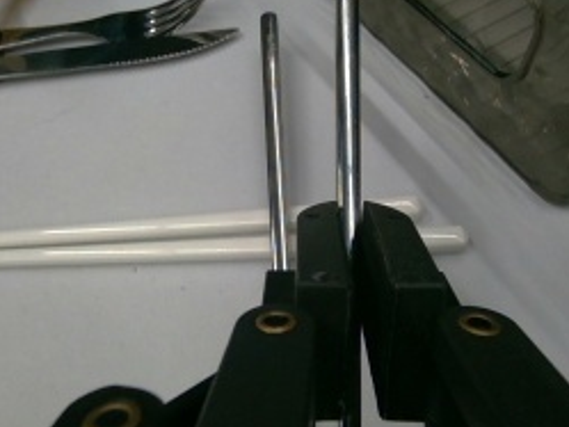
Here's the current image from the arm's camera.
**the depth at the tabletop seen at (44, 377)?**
6.1 inches

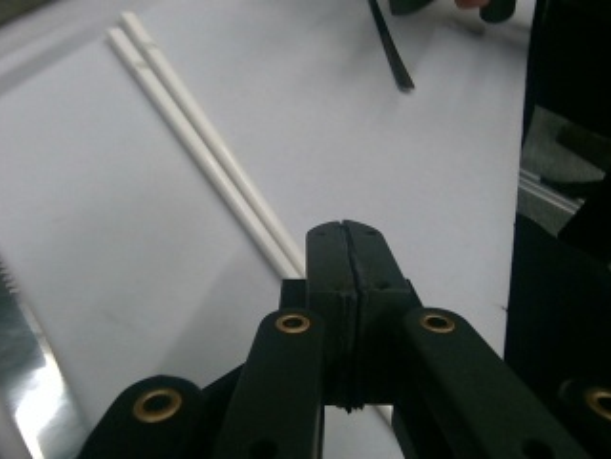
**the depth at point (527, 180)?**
49.7 inches

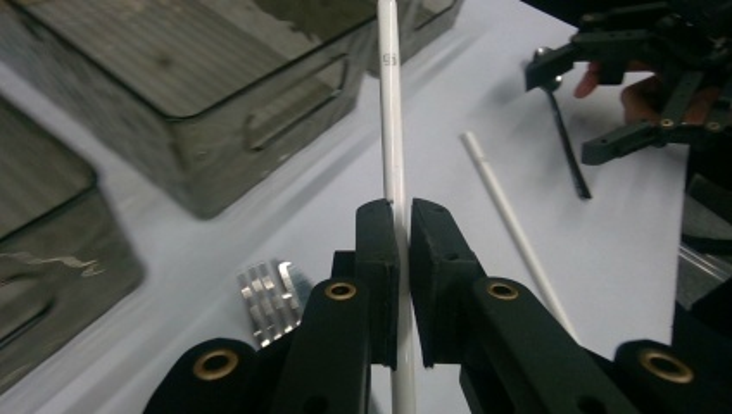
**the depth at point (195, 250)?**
7.8 inches

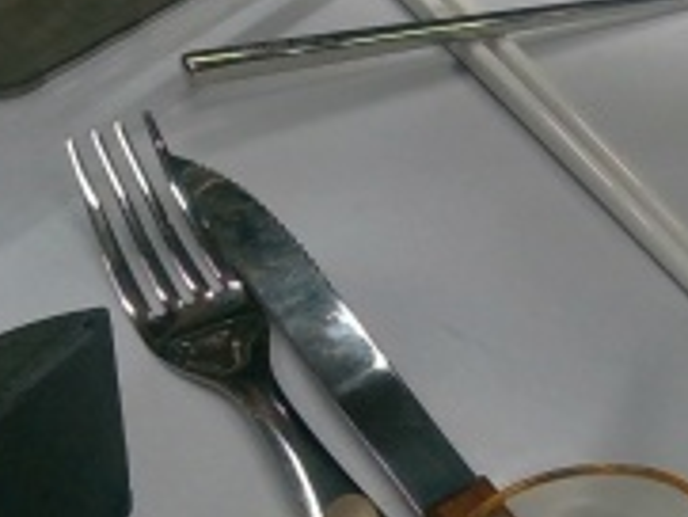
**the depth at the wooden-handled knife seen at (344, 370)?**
6.3 inches

